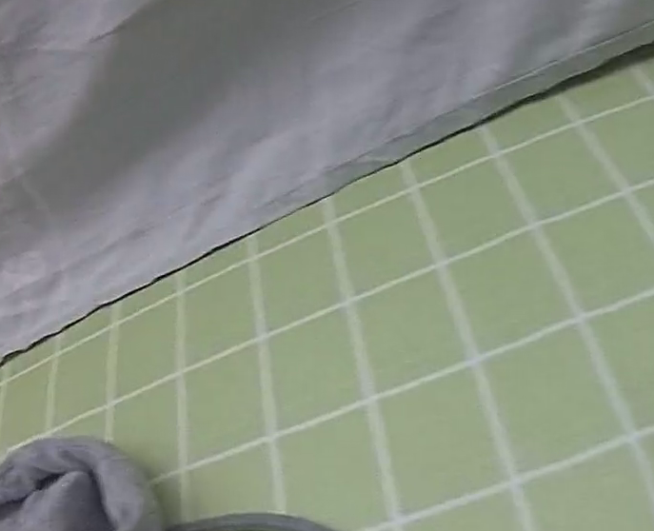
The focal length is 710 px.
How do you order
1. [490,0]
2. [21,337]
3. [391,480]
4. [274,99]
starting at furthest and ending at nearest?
[21,337]
[274,99]
[490,0]
[391,480]

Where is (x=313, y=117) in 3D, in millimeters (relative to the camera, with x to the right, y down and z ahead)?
(-6, -67, 315)

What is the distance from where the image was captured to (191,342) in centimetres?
29.7

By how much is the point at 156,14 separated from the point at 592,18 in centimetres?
18.1

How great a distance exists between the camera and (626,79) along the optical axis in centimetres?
28.9

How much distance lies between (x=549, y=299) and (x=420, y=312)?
0.05 metres

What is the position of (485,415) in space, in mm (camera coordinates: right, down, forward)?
(50, 46, 217)

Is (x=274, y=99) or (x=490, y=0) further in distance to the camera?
(x=274, y=99)

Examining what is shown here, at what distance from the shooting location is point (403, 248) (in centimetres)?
27.9

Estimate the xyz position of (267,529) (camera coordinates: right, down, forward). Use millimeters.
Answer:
(-20, 87, 223)

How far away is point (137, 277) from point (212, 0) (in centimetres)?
13.8

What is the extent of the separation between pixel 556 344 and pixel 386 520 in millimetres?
79

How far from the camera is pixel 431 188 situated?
294 mm

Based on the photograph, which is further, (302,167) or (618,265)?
(302,167)

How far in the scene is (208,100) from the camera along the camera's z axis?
31.2 centimetres

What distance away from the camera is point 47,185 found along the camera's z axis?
0.33 meters

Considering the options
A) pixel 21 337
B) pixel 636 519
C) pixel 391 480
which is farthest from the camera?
pixel 21 337

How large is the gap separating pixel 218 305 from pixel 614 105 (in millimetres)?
190

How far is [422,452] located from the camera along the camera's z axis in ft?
0.72

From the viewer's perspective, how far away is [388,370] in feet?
0.80

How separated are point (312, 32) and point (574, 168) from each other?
121 mm

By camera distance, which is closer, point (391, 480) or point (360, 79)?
point (391, 480)

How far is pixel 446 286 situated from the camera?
25.7 centimetres
